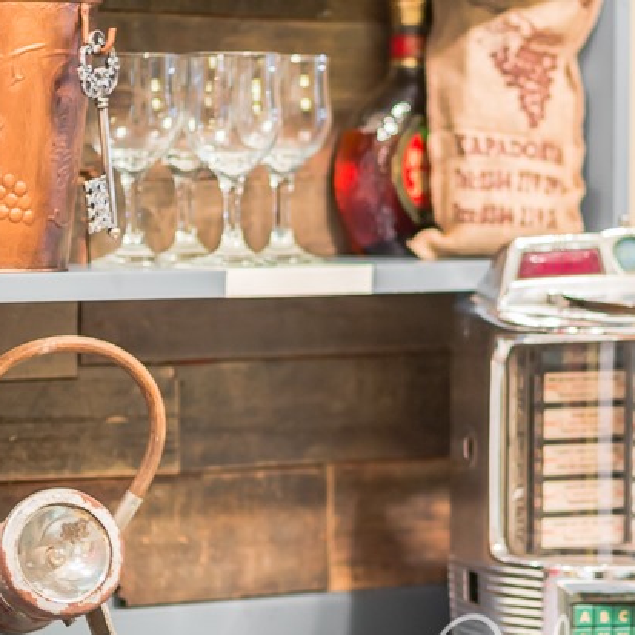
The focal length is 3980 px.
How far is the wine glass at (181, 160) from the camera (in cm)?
324.5
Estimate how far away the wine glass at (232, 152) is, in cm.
319.6
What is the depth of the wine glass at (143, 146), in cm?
317.2
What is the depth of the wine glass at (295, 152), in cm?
324.0
